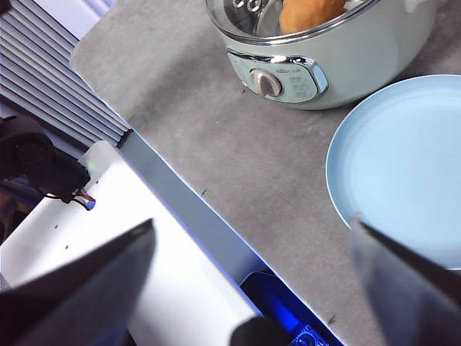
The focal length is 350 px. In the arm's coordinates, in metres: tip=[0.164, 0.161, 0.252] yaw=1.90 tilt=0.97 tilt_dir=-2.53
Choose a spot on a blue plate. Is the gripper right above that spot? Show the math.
Blue plate: at (411, 156)
Where the gripper would land: (346, 313)
Offset right in the image ≈ 0.087 m
Offset up in the image ≈ 0.144 m
Image right, in the arm's axes = (cos(yaw), sin(yaw)) = (cos(1.90), sin(1.90)) = (-0.323, 0.946)
Image up, in the arm's axes = (-sin(yaw), cos(yaw)) = (-0.946, -0.323)
Move = offset right · image right + offset up · image up = 0.087 · (-0.323, 0.946) + 0.144 · (-0.946, -0.323) = (-0.164, 0.036) m
Target = tip + move = (0.164, 0.161) + (-0.164, 0.036) = (0.000, 0.197) m
Distance to move = √((-0.164)² + 0.036²) = 0.168 m
Lined up (within 0.02 m)? 0.168 ≥ 0.02, so no
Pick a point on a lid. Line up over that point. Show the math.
Lid: at (243, 1)
Where the gripper would land: (346, 313)
Offset right in the image ≈ -0.066 m
Offset up in the image ≈ 0.346 m
Image right, in the arm's axes = (cos(yaw), sin(yaw)) = (cos(1.90), sin(1.90)) = (-0.323, 0.946)
Image up, in the arm's axes = (-sin(yaw), cos(yaw)) = (-0.946, -0.323)
Move = offset right · image right + offset up · image up = -0.066 · (-0.323, 0.946) + 0.346 · (-0.946, -0.323) = (-0.306, -0.174) m
Target = tip + move = (0.164, 0.161) + (-0.306, -0.174) = (-0.142, -0.013) m
Distance to move = √((-0.306)² + (-0.174)²) = 0.352 m
Lined up to begin with (within 0.02 m)? 0.352 ≥ 0.02, so no
